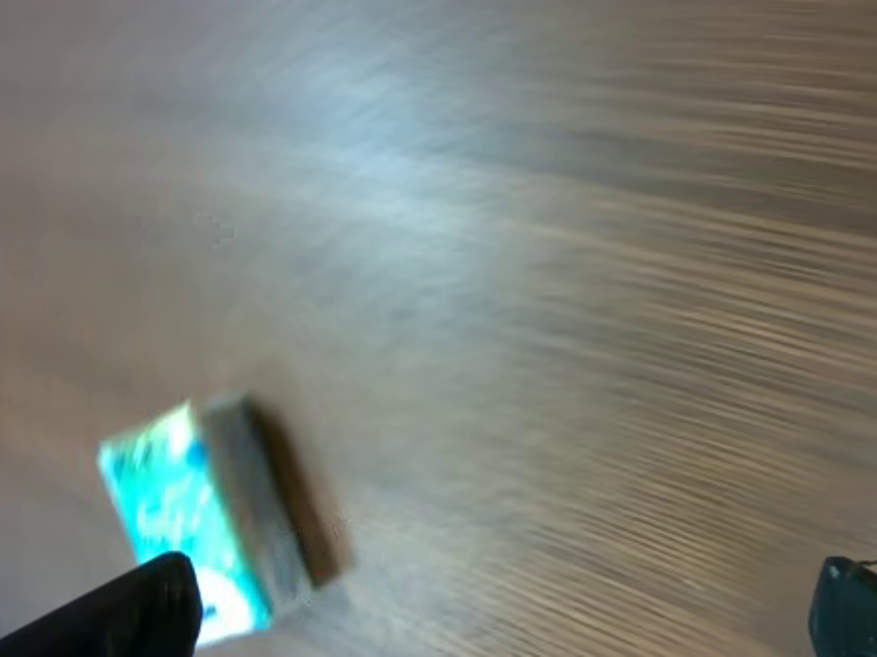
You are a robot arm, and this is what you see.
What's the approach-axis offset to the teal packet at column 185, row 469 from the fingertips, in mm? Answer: About 96mm
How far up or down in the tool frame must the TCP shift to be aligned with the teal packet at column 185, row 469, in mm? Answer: Down: 46mm
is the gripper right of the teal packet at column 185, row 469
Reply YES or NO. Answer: YES
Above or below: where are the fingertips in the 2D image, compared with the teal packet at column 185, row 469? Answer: Below
